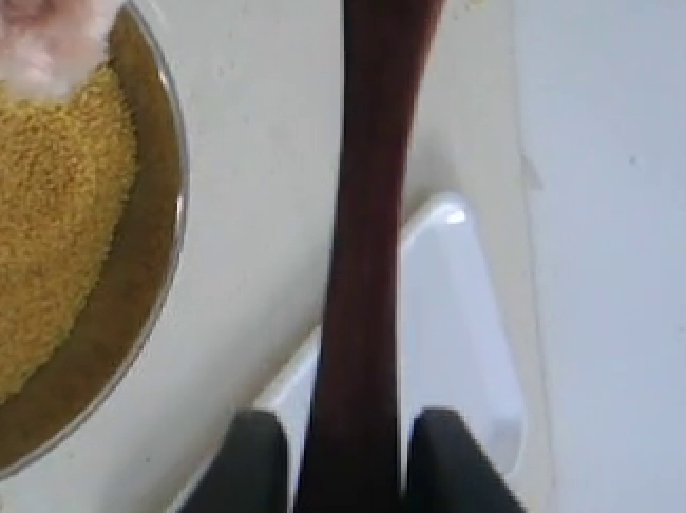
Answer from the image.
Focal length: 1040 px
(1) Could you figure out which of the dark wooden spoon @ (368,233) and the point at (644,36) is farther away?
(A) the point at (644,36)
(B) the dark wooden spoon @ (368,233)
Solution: (A)
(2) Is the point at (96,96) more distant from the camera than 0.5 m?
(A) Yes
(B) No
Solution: (B)
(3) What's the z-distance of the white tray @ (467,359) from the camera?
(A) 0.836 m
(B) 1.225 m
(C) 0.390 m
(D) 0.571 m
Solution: (D)
